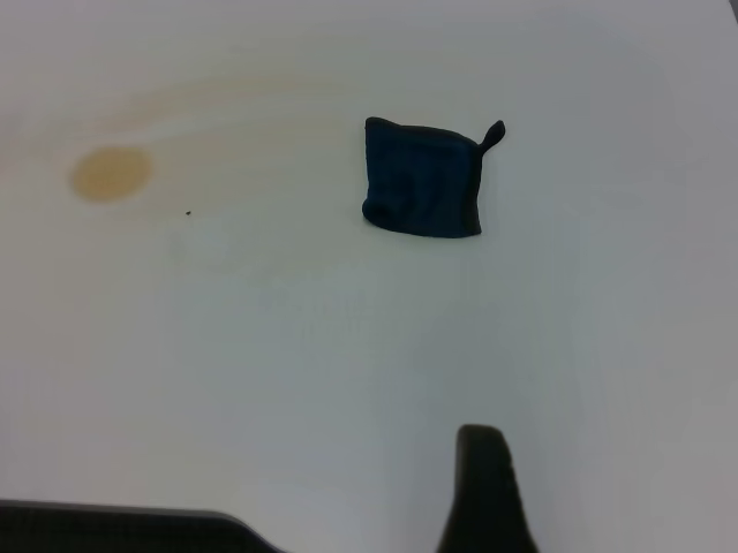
What's the depth to the surface at <471, 366>?
about 51.4 centimeters

Where along the depth axis is the surface at <136, 160>, counting from the camera?
about 62.4 centimeters

Distance of the surface at <238, 206> relative to the surface at <233, 120>?
about 10.3 centimeters

quick check: the surface at <233, 120> or the surface at <578, 504> closer to cam?
the surface at <578, 504>

In this picture, how far from the camera is the surface at <238, 206>?
about 59.6 centimeters

